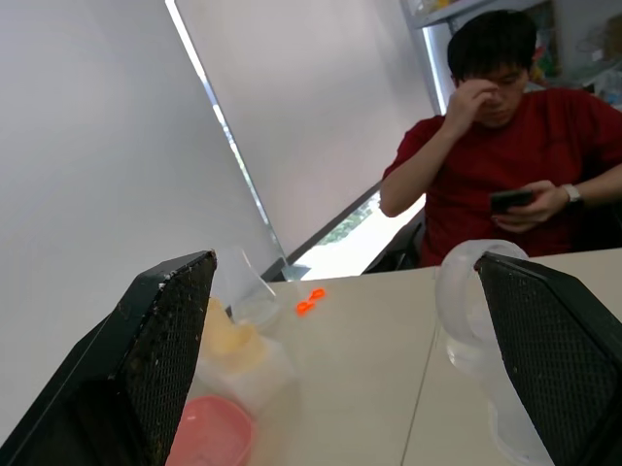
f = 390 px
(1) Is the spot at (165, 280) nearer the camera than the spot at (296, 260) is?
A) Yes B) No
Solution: A
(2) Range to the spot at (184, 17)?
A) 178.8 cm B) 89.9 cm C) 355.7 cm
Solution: B
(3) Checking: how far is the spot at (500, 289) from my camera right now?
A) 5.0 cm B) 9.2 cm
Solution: B
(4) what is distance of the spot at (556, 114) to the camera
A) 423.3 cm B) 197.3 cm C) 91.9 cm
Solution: C
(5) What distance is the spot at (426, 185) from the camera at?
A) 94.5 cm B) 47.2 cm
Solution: A
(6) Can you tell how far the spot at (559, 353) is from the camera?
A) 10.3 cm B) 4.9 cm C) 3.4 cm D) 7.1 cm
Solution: D
